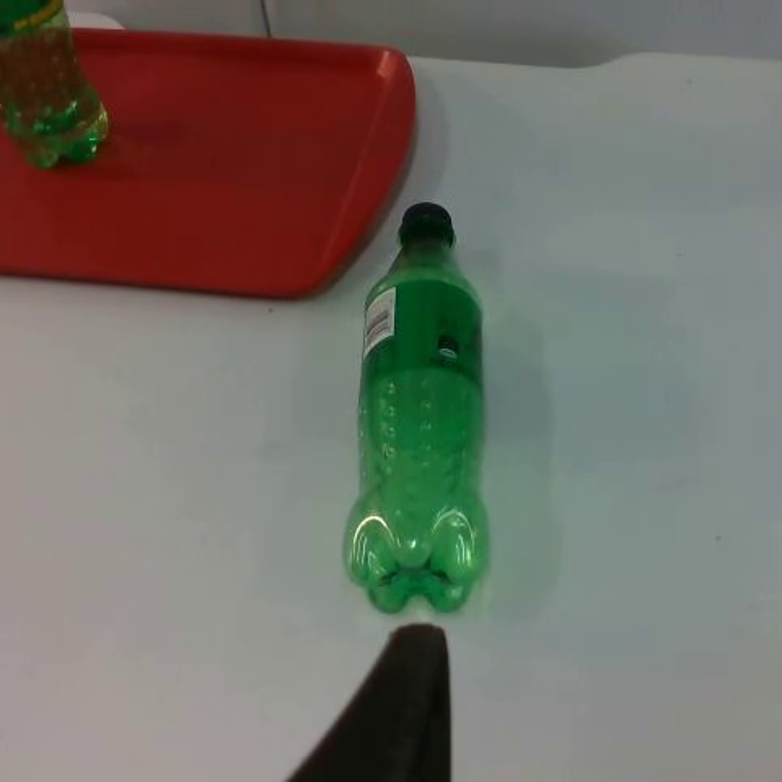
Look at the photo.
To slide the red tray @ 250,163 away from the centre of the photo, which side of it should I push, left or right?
Right
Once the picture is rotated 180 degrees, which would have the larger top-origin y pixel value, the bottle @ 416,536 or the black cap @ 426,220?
The black cap
